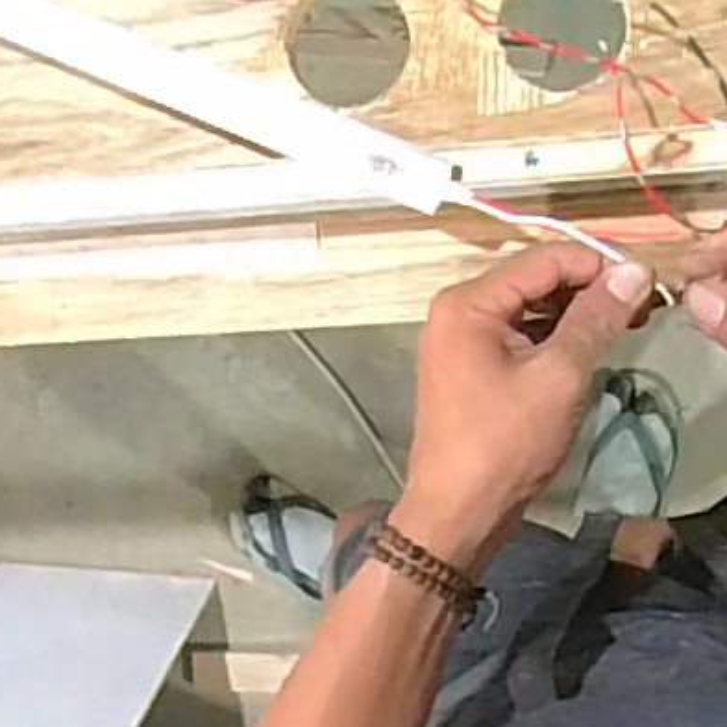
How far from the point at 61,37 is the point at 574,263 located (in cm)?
25.6

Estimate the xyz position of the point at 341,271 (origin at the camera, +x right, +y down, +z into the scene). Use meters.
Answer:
(-0.010, -0.043, 0.500)

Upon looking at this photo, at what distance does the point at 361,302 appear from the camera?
0.496m

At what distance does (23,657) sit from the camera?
127.8cm

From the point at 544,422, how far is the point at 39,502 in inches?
51.91

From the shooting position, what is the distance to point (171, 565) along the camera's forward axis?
1499 mm

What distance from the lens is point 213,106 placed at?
1.541ft

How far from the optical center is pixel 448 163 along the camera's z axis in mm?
440

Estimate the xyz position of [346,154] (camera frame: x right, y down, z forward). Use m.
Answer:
(-0.006, -0.089, 0.452)

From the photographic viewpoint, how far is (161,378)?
151.6 cm

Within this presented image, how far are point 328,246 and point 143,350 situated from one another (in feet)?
3.385

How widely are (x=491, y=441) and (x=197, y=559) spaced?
120.2 centimetres

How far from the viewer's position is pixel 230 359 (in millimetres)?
1447

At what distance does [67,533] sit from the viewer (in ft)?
5.017

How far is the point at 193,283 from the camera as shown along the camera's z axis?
509 mm

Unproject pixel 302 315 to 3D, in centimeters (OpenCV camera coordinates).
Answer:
(-2.9, -2.2, 50.3)

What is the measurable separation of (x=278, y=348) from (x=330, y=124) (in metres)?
0.983
